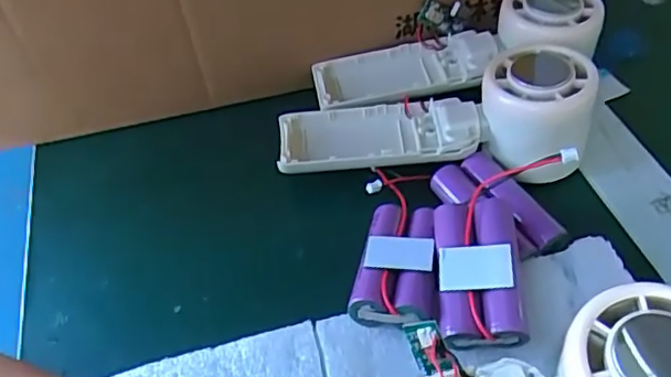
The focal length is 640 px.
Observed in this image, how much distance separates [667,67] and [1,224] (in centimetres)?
131.3

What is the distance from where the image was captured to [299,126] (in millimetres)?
367

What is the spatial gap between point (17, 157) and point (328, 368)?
4.064ft

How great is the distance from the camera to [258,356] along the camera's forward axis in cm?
28.1

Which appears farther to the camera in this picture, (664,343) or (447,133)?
(447,133)

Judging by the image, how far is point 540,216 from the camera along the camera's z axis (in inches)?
12.14

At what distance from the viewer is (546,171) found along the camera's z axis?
0.341 m

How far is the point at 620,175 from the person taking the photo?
0.348 meters

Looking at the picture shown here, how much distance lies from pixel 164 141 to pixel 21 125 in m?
0.084

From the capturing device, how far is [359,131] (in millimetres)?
369

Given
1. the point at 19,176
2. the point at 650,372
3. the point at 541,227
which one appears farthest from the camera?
the point at 19,176

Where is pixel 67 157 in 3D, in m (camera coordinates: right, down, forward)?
(-0.166, -0.020, 0.401)

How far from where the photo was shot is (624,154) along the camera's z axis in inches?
14.07

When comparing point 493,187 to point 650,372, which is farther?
point 493,187

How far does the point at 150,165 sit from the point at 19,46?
0.099 m

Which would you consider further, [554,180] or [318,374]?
[554,180]

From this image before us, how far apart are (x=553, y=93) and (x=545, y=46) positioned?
42mm

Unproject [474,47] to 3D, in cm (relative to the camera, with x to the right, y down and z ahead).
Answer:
(8.1, -8.2, 37.8)

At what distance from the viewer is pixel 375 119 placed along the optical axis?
0.367 metres

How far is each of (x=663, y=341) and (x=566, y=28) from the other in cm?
20.1

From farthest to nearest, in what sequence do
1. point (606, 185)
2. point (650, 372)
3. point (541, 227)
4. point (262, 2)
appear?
point (262, 2)
point (606, 185)
point (541, 227)
point (650, 372)

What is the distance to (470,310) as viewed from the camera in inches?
10.66

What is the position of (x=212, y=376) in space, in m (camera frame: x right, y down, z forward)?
(-0.053, 0.081, 0.277)
